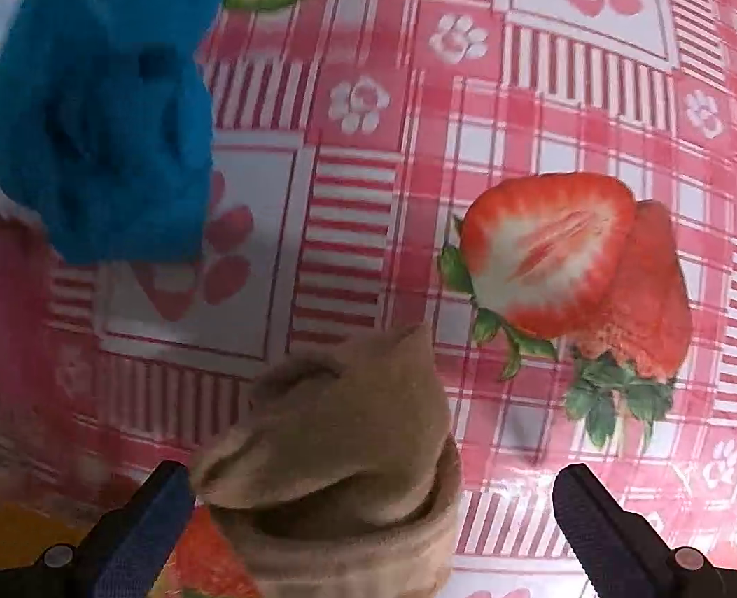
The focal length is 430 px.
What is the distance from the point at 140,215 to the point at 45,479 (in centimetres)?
13.1

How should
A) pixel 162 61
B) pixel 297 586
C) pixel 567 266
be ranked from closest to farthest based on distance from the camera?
pixel 162 61 < pixel 297 586 < pixel 567 266

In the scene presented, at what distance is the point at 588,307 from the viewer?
11.7 cm

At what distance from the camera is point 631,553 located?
6.2cm

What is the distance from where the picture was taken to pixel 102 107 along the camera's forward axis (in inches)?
2.62

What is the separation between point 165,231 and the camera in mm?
108

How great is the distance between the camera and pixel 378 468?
0.099 m

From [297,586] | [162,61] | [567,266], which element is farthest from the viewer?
[567,266]

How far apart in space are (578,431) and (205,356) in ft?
0.388

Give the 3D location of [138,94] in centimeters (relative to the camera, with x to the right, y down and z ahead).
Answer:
(-4.5, -4.1, 7.0)

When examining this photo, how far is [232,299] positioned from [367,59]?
0.280 feet

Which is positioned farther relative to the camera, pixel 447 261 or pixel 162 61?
pixel 447 261

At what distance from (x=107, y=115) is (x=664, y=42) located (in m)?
0.177

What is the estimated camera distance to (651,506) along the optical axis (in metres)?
0.115

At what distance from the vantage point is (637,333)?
4.55 inches

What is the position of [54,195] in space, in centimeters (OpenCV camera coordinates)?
(-6.9, -2.5, 7.6)

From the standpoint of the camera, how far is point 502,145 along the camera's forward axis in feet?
0.389

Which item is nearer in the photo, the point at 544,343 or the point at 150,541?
the point at 150,541

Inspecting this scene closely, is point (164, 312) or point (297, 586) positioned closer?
point (297, 586)

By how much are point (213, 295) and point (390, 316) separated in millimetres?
54

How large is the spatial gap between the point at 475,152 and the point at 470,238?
0.086 feet

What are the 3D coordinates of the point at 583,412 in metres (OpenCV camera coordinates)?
(0.066, 0.034, 0.117)

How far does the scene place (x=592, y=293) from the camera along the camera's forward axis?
117 mm
